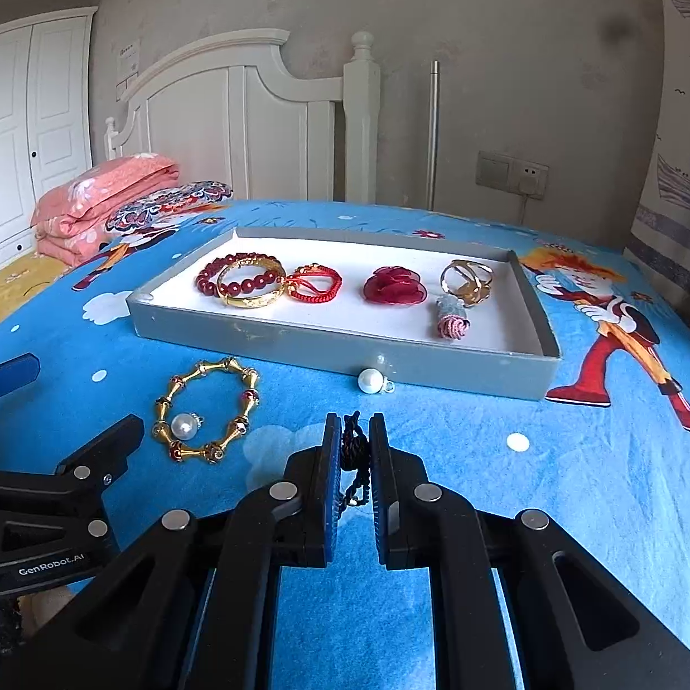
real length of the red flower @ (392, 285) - 0.046 m
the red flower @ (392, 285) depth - 0.249 m
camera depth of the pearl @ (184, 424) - 0.156 m
